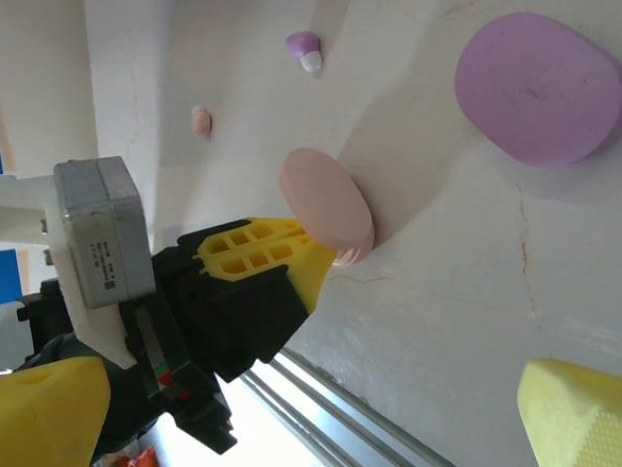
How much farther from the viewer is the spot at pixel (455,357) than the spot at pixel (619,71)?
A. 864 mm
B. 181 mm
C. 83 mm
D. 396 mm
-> C
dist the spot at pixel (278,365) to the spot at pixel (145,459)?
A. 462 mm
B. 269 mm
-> A
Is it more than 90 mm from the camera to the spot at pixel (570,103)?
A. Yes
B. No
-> A
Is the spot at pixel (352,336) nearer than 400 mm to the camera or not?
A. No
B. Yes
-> B
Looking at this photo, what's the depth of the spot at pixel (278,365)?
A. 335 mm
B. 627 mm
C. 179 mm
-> A
